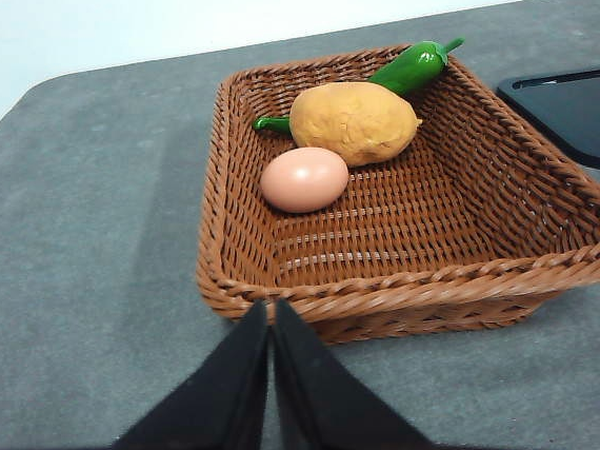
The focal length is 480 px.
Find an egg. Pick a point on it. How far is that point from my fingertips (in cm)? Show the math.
Where the fingertips would meet: at (275, 313), depth ≈ 12.3 cm
Egg: at (304, 178), depth ≈ 31.0 cm
Forward = object depth - fingertip depth = 31.0 - 12.3 = 18.7 cm
Right of the fingertips ≈ 2.1 cm
Down from the fingertips ≈ -4.3 cm
Total distance = √(forward² + right² + down²) = √(18.7² + 2.1² + (-4.3)²) = 19.3 cm
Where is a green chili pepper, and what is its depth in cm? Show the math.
Position in the image: (411, 65)
Edge pixels: (407, 47), (430, 80)
Size in pixels = √((430 - 407)² + (80 - 47)²) = 40 px
Actual size ≈ 3.3 cm
Distance from the camera = focal length × actual size / size in pixels = 480 × 3.3 / 40 = 39.6 cm
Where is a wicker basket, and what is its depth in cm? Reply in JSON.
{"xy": [547, 214], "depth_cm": 24.9}
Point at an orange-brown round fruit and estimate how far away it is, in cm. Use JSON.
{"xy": [353, 122], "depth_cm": 33.3}
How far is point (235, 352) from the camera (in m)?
0.09
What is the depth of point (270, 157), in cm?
39.8
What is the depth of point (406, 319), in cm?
23.1
